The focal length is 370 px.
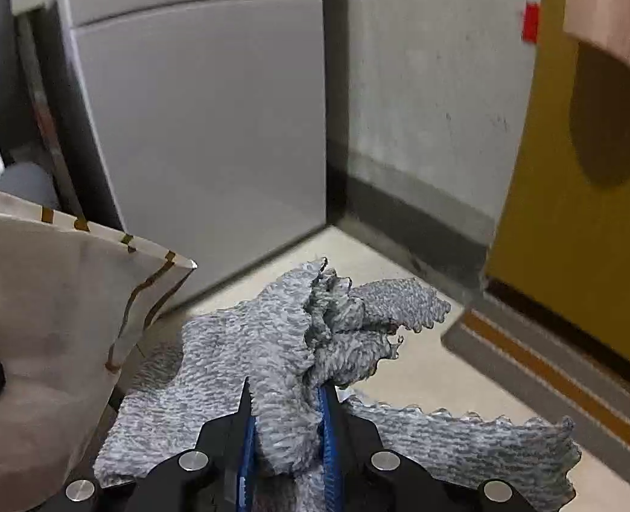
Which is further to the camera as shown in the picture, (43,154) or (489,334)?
(489,334)

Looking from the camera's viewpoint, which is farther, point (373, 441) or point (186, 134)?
point (186, 134)

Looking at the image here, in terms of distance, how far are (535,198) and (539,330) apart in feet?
0.917

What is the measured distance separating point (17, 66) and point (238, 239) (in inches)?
22.69

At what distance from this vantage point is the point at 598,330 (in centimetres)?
53.6

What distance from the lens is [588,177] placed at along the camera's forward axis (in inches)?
18.69

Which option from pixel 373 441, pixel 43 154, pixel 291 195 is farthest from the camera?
pixel 291 195

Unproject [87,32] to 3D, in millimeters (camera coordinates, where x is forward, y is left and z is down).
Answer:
(393, 315, -336)

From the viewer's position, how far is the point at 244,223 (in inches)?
31.45

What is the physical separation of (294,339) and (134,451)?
68 millimetres

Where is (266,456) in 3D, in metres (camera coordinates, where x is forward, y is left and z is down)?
(0.089, 0.012, 0.053)

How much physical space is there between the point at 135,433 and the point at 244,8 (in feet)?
2.211

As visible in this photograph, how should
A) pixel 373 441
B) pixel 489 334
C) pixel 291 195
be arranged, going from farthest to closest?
pixel 291 195 > pixel 489 334 > pixel 373 441

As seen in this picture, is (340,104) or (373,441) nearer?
(373,441)

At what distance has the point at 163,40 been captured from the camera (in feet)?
1.591

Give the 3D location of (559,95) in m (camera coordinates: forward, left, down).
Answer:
(0.457, -0.386, -0.262)

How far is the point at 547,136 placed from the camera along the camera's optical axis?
1.650 ft

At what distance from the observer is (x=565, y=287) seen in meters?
0.572

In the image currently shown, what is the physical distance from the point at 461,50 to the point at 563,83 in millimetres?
226

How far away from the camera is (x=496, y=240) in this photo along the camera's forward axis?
0.658m

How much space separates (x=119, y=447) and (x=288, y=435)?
0.064 meters

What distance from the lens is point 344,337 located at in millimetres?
135

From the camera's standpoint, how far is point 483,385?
2.037ft
